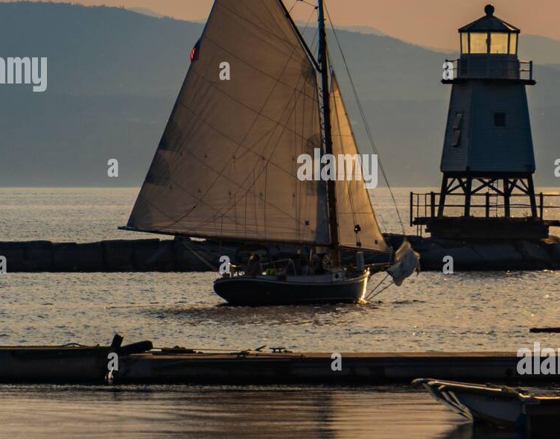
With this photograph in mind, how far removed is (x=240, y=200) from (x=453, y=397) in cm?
3604

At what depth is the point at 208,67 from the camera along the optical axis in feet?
206

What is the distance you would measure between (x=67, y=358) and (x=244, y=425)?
25.8 ft

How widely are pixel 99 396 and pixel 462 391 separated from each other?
781 cm

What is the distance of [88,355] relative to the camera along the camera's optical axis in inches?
1373

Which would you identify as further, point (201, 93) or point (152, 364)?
point (201, 93)

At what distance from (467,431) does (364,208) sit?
129 ft

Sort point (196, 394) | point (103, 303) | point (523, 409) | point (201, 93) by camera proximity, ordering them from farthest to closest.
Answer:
1. point (103, 303)
2. point (201, 93)
3. point (196, 394)
4. point (523, 409)

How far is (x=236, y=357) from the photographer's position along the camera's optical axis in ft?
114

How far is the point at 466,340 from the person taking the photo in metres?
57.5

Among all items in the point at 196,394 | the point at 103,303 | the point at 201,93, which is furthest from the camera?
the point at 103,303

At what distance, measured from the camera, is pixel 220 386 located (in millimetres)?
33939

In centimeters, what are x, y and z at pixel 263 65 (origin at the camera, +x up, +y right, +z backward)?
(577, -60, -6282)

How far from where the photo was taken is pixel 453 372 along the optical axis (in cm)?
3346

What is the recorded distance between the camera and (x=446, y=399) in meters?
28.4

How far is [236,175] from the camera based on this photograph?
63.3 m

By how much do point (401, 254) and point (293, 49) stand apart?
9.59 meters

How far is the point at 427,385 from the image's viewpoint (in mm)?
29021

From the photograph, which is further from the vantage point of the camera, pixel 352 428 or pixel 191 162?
pixel 191 162

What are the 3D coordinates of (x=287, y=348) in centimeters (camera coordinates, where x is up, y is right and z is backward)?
(-394, 24, -5137)

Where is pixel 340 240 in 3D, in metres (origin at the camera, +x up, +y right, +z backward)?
(-0.83, 2.40, -66.41)

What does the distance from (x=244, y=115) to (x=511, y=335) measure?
13.0m

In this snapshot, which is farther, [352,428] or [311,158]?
[311,158]
